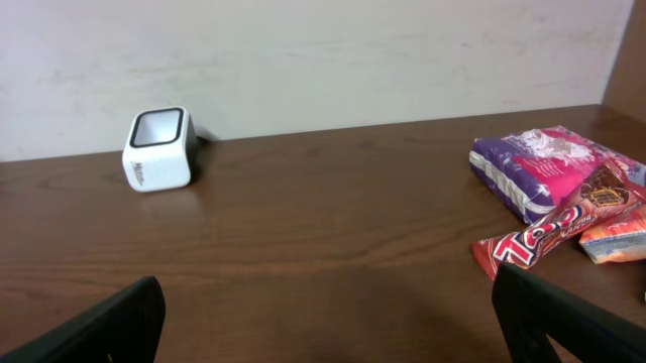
[INFO] the packet at [607, 195] horizontal side vs hand: right
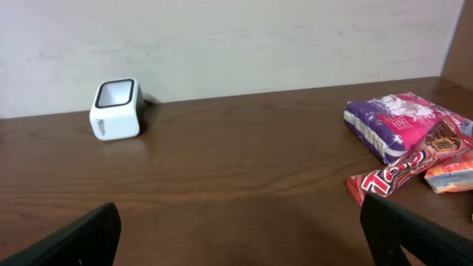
[INFO] the red-brown chocolate bar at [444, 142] horizontal side vs hand: right
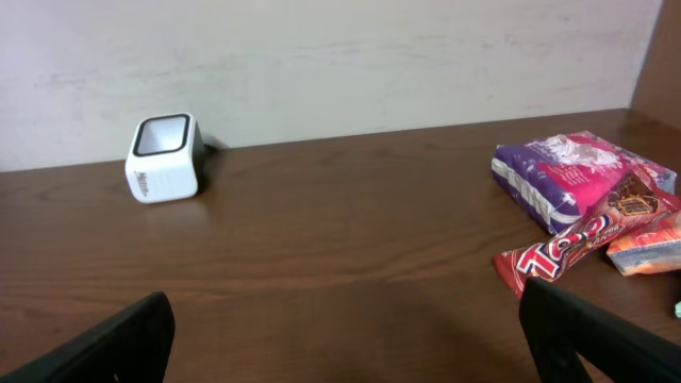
[INFO] the packet at [634, 202] horizontal side vs hand: right
